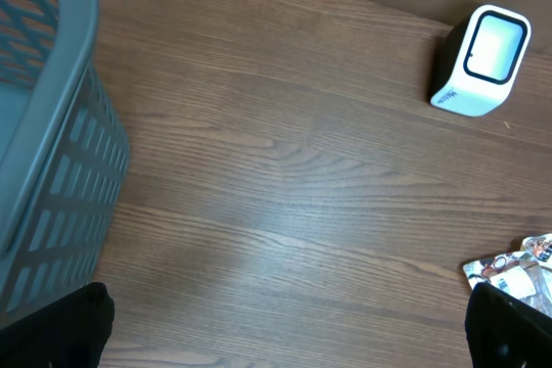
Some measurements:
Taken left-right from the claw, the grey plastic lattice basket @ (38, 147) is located 11.4 centimeters to the left.
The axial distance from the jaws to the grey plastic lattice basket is 8.1 centimeters.
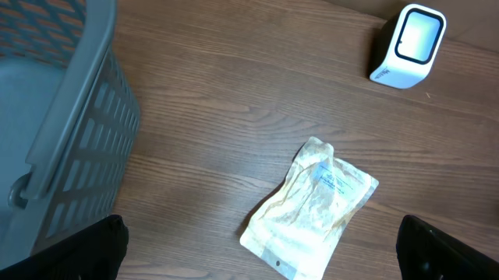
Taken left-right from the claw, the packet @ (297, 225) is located 7.6 centimeters to the right.
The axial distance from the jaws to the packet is 24.0 centimeters.
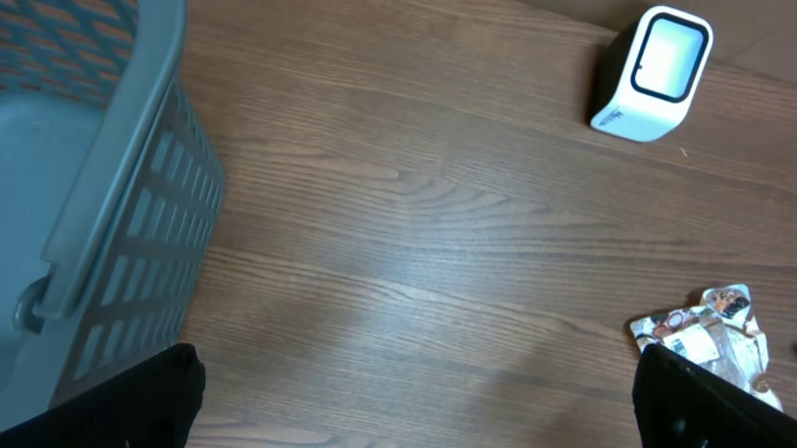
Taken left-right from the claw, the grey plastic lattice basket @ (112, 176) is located 11.4 centimeters to the left.
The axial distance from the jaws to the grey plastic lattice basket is 8.1 centimeters.
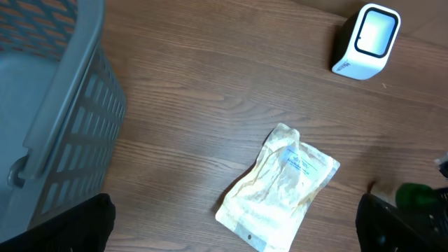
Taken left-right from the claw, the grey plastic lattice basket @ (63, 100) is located 11.4 centimeters to the left.
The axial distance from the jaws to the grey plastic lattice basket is 8.1 centimeters.
